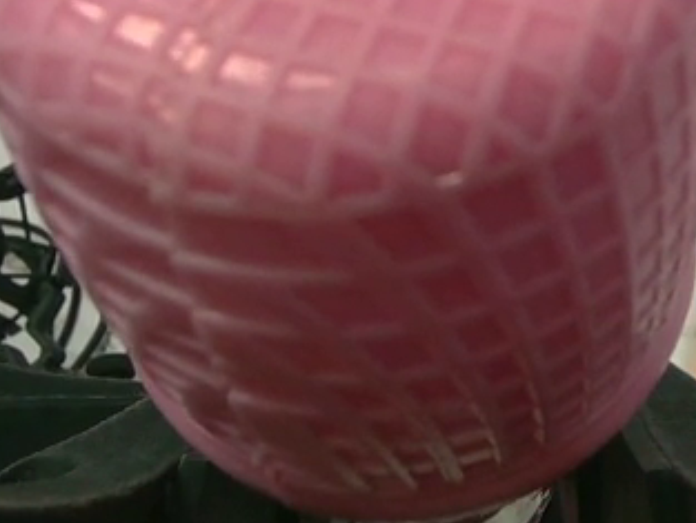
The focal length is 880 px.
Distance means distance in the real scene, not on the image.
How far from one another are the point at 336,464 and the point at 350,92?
0.035m

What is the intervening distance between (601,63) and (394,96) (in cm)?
1.3

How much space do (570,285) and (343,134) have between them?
2.0 centimetres

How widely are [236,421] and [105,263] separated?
1.8 centimetres

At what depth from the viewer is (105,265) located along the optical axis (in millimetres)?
62

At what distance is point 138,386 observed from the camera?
0.218 m

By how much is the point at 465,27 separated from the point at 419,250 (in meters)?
0.014

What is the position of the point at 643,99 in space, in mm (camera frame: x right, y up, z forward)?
(19, 10, 53)

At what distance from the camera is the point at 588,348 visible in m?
0.067

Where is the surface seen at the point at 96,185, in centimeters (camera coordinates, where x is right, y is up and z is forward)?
(-1.5, 0.5, 5.7)

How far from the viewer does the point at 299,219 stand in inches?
2.09

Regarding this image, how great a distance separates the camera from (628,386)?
0.077 metres

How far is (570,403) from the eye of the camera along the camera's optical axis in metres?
0.073

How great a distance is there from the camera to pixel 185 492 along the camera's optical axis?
7.3 centimetres

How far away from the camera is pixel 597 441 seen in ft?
0.269

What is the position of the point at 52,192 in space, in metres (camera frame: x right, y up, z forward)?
(-0.019, 0.005, 0.060)

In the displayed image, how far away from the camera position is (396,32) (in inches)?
2.06

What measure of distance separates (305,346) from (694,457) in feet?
0.120
